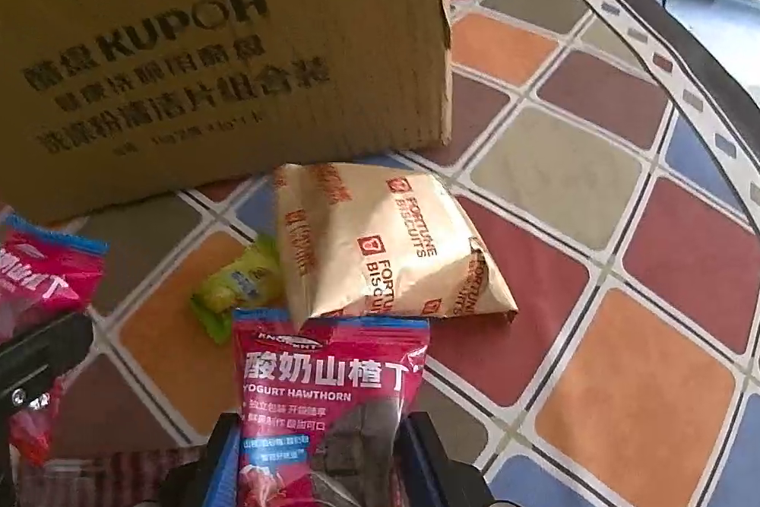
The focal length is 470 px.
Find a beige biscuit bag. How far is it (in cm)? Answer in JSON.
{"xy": [378, 249], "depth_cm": 12.8}
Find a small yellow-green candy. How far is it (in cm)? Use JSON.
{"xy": [239, 288], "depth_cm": 16.8}
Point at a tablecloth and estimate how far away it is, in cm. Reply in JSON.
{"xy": [634, 406], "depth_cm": 13.1}
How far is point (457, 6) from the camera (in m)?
0.265
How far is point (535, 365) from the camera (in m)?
0.147
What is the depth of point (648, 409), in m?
0.129
